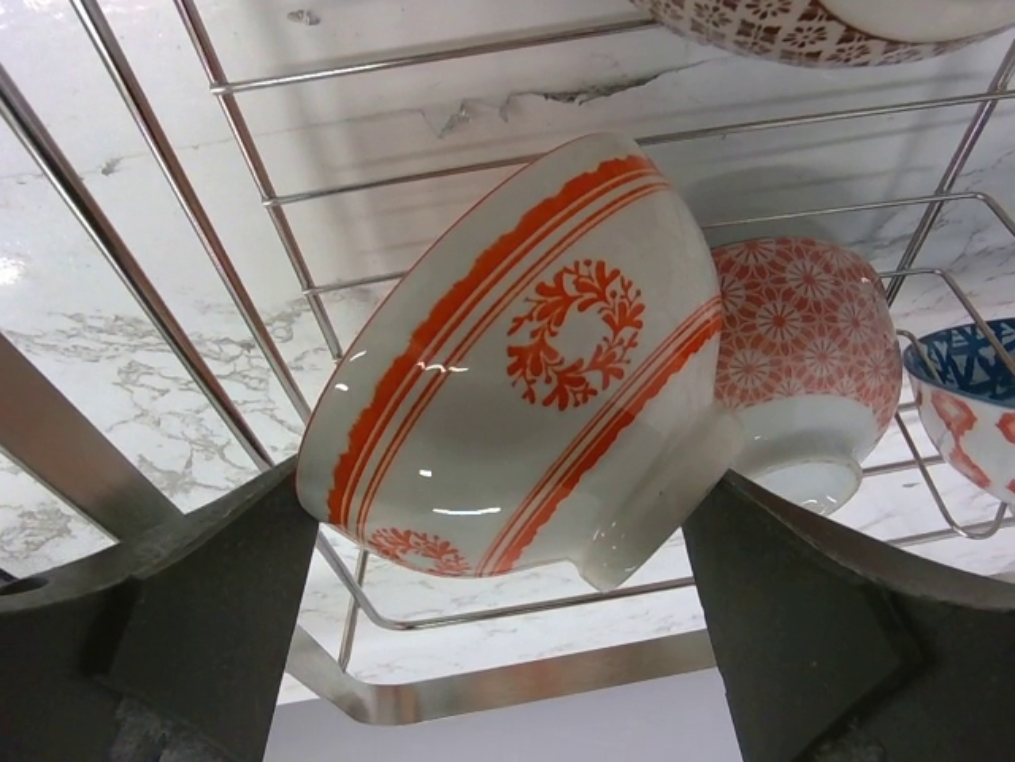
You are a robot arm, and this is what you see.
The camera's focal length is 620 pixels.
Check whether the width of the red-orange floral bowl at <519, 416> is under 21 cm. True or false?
True

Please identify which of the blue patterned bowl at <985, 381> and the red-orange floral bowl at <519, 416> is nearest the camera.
The red-orange floral bowl.

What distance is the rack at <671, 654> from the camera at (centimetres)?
About 22.9 cm from the camera.

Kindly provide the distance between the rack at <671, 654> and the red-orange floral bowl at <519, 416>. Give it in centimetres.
Best guess: 16.9 cm.

